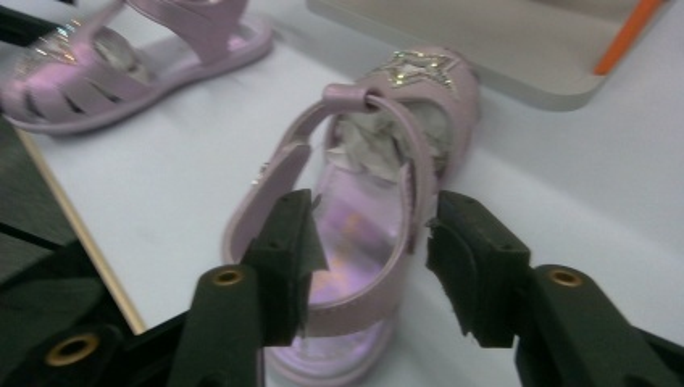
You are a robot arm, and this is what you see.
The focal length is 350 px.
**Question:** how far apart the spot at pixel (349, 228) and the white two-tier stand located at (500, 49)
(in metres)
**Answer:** Around 0.173 m, point to point.

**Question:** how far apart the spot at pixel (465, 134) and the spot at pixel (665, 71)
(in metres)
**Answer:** Around 0.162 m, point to point.

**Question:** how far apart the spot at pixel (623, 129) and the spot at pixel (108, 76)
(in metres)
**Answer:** Around 0.301 m, point to point.

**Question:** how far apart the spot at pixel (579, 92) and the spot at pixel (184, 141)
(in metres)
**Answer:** Around 0.236 m, point to point.

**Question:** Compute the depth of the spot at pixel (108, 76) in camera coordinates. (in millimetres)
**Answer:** That's 211 mm.

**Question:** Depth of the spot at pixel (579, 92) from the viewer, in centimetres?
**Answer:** It's 19.7 cm away.

